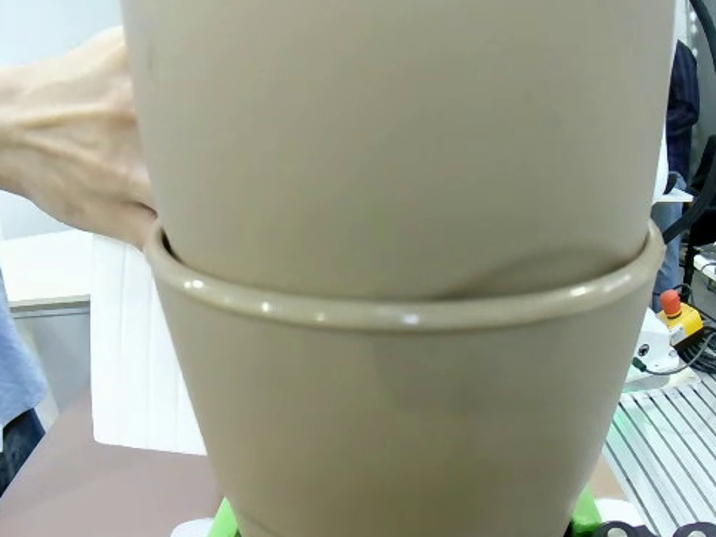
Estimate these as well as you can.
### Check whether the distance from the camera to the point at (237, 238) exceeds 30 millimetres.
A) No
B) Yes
B

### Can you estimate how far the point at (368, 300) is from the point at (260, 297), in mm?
14 millimetres.

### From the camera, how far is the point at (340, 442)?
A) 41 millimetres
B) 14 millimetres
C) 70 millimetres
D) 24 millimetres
C

